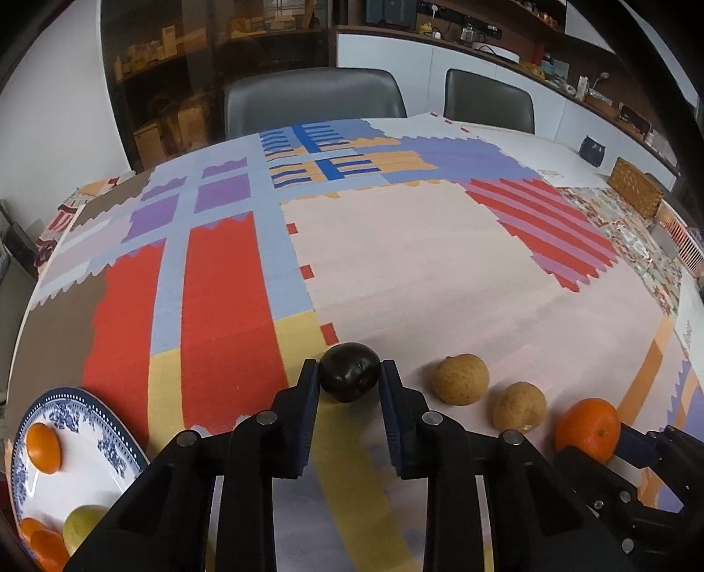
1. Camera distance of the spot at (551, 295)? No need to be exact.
0.17 m
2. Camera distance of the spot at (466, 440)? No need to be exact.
0.07 m
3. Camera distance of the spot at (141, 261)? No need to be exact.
0.18 m
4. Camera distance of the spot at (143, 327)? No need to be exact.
0.15 m
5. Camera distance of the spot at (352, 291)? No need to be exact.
0.17 m
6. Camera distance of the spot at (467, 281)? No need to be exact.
0.17 m
